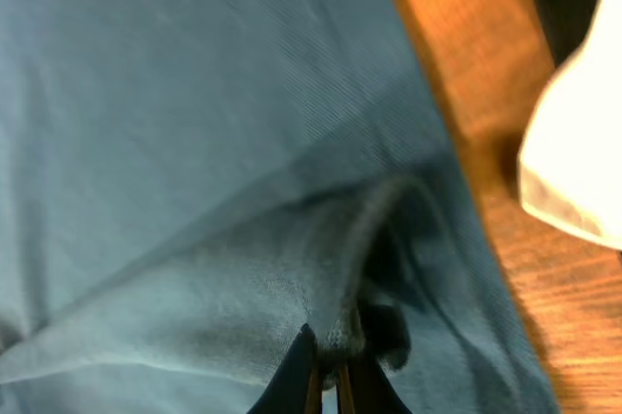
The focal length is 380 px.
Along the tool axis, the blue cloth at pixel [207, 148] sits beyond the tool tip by 7.2 cm.
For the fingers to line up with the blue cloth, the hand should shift 5.1 cm to the left.
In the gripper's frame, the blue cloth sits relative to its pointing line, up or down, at 2.8 cm up.
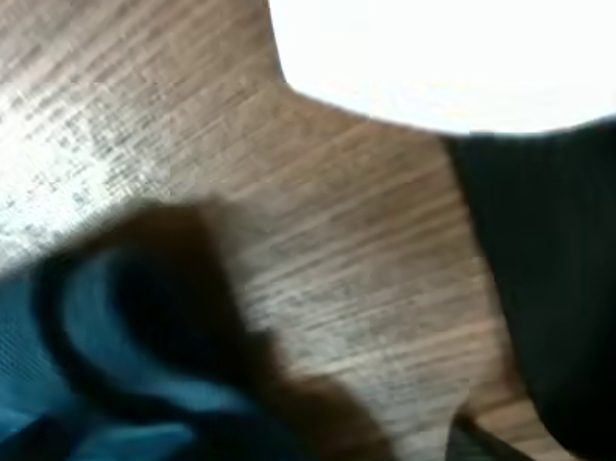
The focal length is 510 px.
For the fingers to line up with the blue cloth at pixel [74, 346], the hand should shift 3.3 cm to the left.
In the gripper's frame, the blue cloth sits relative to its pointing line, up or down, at 2.2 cm up.
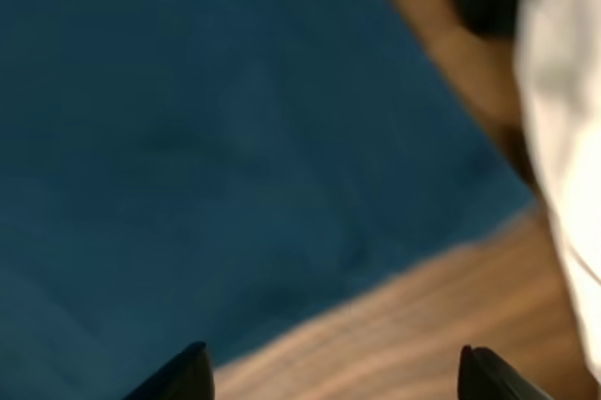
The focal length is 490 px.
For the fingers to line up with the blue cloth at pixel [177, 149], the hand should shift 6.9 cm to the left.
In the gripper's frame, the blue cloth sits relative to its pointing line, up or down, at 0.3 cm up.
